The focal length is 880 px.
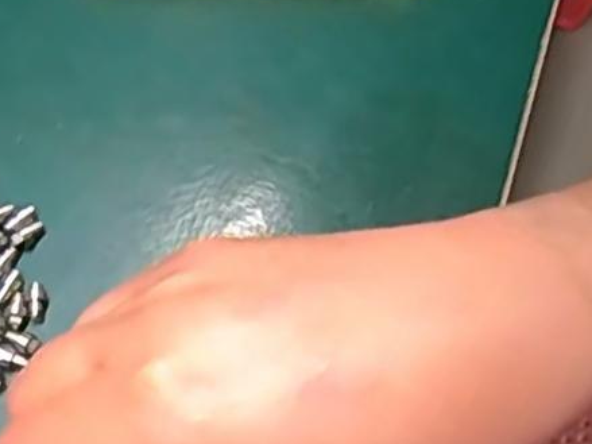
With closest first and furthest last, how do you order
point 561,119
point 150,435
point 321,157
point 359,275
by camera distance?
point 150,435 → point 359,275 → point 321,157 → point 561,119

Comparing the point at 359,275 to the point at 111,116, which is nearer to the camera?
the point at 359,275

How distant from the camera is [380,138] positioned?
26.7 cm

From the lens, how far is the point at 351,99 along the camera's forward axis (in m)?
0.27

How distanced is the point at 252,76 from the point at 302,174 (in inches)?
1.43

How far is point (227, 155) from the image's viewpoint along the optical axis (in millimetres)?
260

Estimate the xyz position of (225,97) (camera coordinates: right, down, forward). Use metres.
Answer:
(-0.021, -0.037, 0.269)

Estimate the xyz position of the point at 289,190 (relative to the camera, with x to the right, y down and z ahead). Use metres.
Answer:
(-0.002, -0.009, 0.257)

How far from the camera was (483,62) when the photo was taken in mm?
286

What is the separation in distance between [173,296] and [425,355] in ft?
0.17

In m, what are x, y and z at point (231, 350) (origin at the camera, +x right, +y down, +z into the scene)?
(-0.012, 0.024, 0.165)

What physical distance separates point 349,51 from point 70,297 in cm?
11.4

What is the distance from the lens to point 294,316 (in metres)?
0.17

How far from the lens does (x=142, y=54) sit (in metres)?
0.28

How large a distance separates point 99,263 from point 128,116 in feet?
0.16

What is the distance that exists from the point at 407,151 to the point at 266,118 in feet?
0.14

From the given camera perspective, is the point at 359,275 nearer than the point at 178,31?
Yes

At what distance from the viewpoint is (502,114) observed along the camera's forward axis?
0.910 feet

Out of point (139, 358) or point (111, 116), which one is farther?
point (111, 116)

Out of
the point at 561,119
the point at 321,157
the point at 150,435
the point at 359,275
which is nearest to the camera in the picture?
the point at 150,435

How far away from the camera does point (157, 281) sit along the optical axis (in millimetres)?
184

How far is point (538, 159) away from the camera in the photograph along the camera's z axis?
4.864ft

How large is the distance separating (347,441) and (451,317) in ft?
0.11
